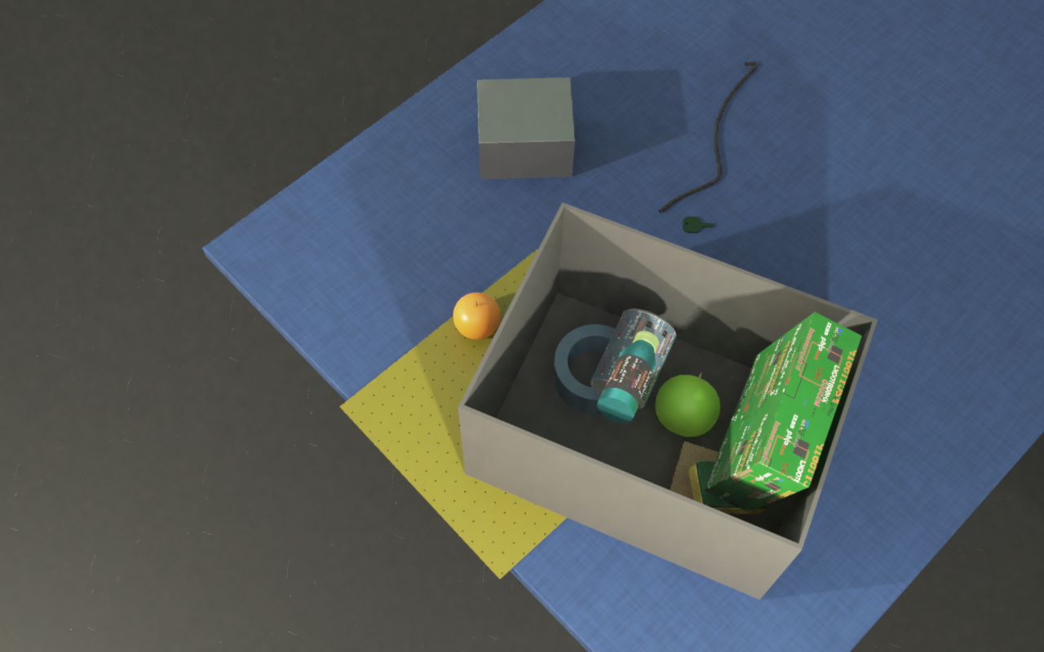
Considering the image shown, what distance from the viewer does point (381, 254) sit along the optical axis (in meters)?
1.578

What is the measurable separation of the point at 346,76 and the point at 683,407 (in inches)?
60.32

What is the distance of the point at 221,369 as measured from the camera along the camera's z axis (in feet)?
7.380

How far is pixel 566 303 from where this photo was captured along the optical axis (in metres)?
1.540

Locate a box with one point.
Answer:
[784, 415]

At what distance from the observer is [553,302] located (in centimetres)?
154.0

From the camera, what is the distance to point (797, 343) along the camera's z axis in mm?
1245

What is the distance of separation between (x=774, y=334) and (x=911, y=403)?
0.236 metres

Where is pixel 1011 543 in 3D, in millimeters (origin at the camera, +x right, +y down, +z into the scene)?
(933, 414, 2098)

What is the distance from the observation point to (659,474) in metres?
1.425

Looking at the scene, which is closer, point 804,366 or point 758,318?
point 804,366

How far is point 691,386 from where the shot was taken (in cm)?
139.3

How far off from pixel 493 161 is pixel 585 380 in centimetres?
35.6

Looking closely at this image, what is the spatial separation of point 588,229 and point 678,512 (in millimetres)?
373

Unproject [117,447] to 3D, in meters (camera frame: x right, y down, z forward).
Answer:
(-0.797, 0.240, 2.169)

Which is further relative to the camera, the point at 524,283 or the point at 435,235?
the point at 435,235

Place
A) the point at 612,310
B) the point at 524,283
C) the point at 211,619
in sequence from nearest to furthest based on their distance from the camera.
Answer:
1. the point at 524,283
2. the point at 612,310
3. the point at 211,619

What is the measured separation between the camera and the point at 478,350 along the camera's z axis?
1.508m
